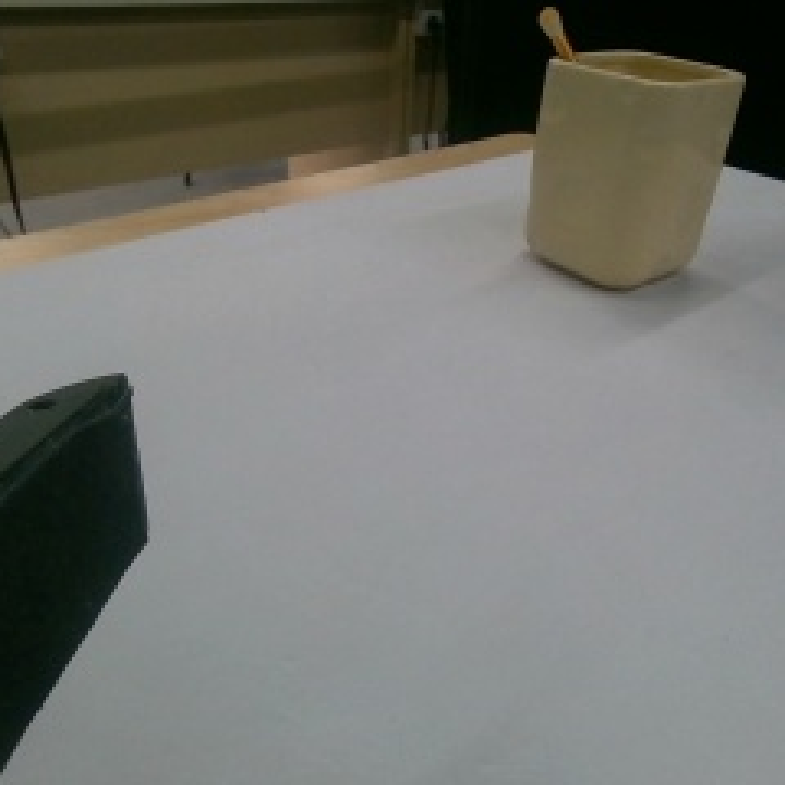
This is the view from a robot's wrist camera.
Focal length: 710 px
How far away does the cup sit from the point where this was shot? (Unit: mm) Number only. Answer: 355
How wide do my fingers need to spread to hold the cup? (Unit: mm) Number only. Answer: 99
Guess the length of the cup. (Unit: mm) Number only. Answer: 141
